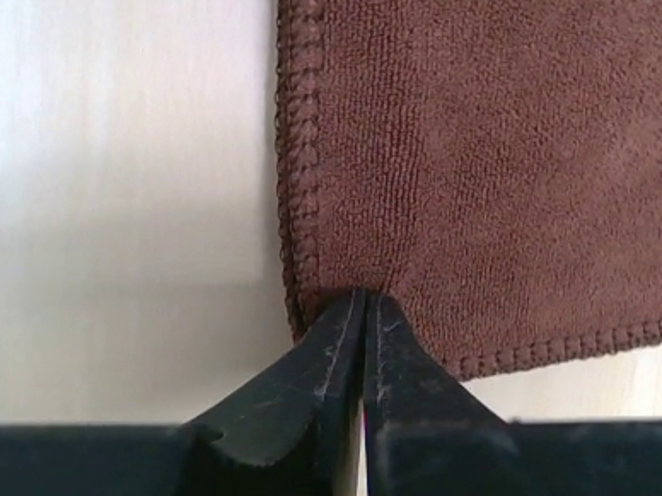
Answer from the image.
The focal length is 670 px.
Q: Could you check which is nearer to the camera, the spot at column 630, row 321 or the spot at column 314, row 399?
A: It looks like the spot at column 314, row 399 is nearer.
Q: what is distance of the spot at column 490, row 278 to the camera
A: About 0.157 meters from the camera.
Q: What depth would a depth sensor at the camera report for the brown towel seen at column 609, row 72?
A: Roughly 0.143 meters from the viewpoint.
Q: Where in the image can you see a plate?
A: I can't find the plate in this picture.
